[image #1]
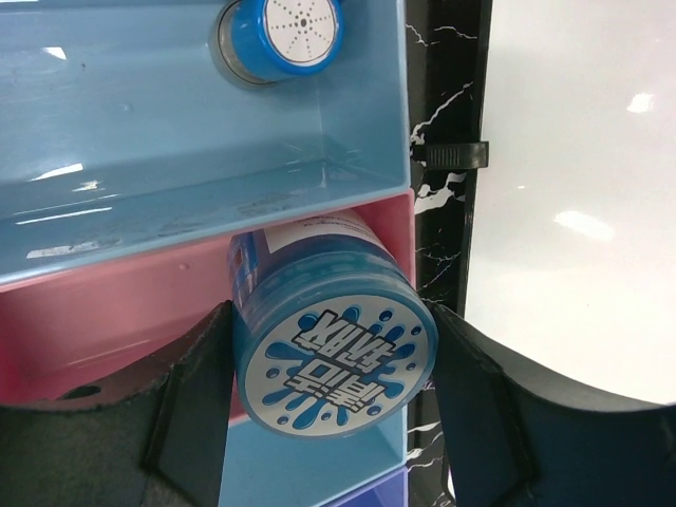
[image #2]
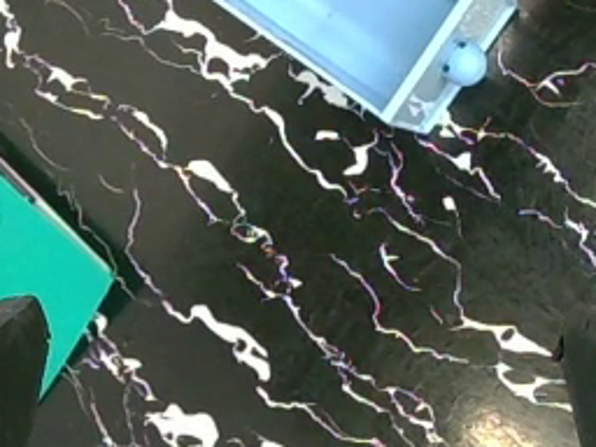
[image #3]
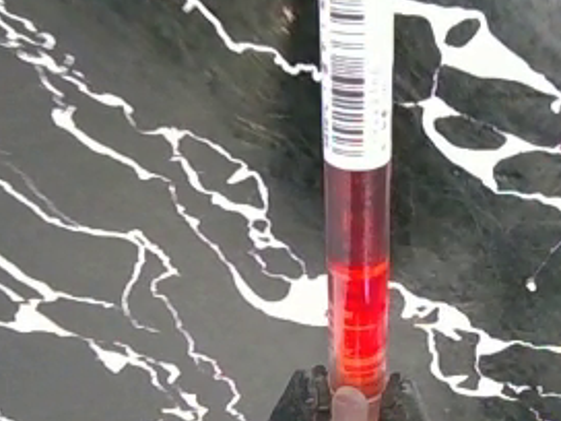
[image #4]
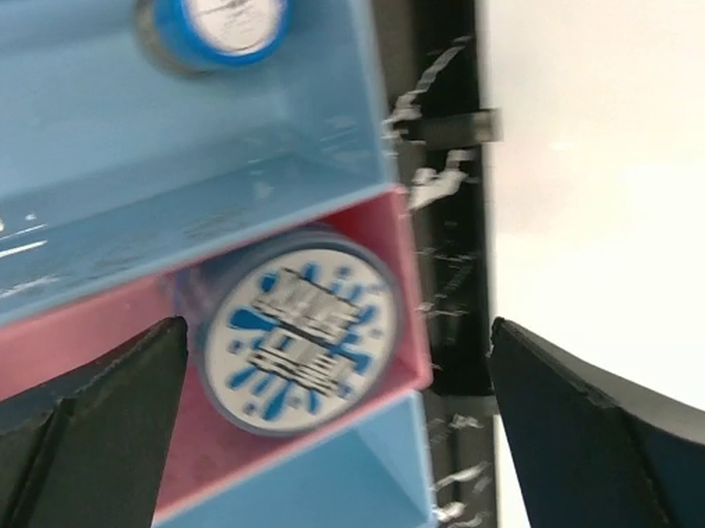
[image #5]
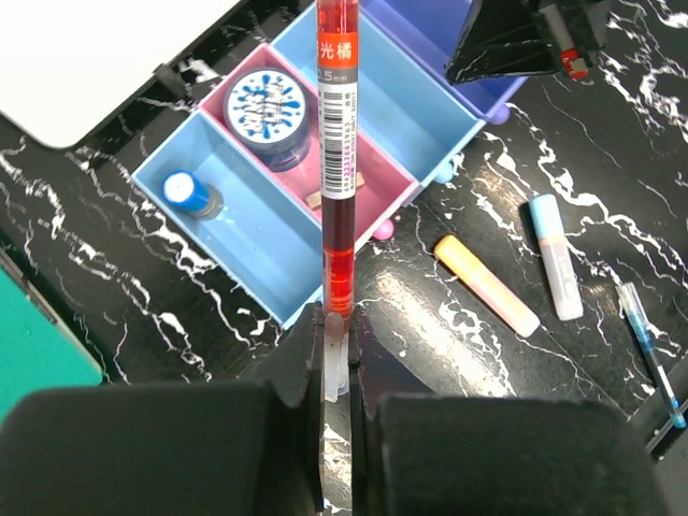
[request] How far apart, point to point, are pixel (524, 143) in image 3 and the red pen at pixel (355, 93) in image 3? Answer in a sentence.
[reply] Between pixel (524, 143) in image 3 and the red pen at pixel (355, 93) in image 3, the distance is 2.5 inches.
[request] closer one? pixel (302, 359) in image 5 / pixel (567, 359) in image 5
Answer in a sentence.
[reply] Between pixel (567, 359) in image 5 and pixel (302, 359) in image 5, the nearer to the camera turns out to be pixel (302, 359) in image 5.
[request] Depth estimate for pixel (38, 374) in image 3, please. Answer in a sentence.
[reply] Pixel (38, 374) in image 3 appears at a camera distance of 7.9 inches.
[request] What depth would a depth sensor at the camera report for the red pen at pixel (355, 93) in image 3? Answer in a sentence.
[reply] From where the picture was taken, the red pen at pixel (355, 93) in image 3 is about 4.2 inches away.
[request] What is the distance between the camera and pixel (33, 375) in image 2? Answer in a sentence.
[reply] In camera coordinates, pixel (33, 375) in image 2 has a depth of 5.8 inches.
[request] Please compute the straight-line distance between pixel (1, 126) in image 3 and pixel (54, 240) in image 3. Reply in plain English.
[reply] Straight-line distance, pixel (1, 126) in image 3 to pixel (54, 240) in image 3: 1.0 inches.
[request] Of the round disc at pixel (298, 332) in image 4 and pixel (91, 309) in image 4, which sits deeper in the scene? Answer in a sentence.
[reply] From the camera's viewpoint, the farther of the round disc at pixel (298, 332) in image 4 and pixel (91, 309) in image 4 is pixel (91, 309) in image 4.
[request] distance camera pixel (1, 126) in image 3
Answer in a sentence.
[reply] As far as I can tell, pixel (1, 126) in image 3 is 6.8 inches from the camera.
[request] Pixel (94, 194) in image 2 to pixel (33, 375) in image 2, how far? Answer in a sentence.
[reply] Between pixel (94, 194) in image 2 and pixel (33, 375) in image 2, the distance is 13.4 inches.
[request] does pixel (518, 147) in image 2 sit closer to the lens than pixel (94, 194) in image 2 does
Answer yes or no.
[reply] yes
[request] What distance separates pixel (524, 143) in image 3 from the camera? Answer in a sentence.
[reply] Pixel (524, 143) in image 3 has a depth from the camera of 6.2 inches.
